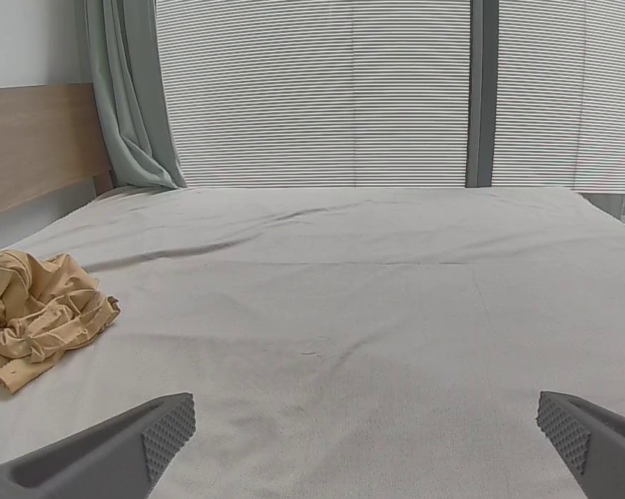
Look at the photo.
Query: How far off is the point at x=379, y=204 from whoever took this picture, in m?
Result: 1.20
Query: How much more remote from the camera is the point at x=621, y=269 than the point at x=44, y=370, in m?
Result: 0.12
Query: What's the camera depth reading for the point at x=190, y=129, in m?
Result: 1.52
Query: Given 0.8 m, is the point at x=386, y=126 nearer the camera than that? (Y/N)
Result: N
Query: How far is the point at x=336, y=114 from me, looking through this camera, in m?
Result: 1.44
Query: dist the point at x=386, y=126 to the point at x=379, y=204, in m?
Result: 0.43
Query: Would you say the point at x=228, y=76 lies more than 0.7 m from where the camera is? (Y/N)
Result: Y
